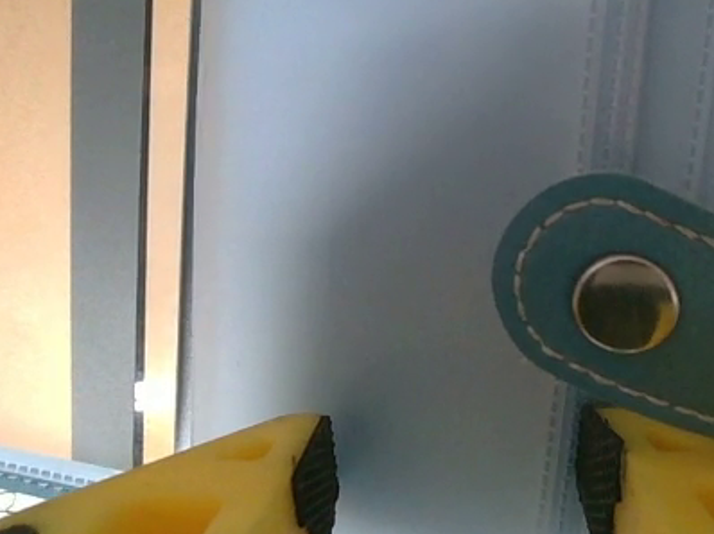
Prompt: Let me know the depth of the round snap at pixel (626, 301).
Response: The round snap at pixel (626, 301) sits about 71 mm away.

Prompt: What would you say the width of the round snap at pixel (626, 301) is?
Response: Somewhere near 11 mm.

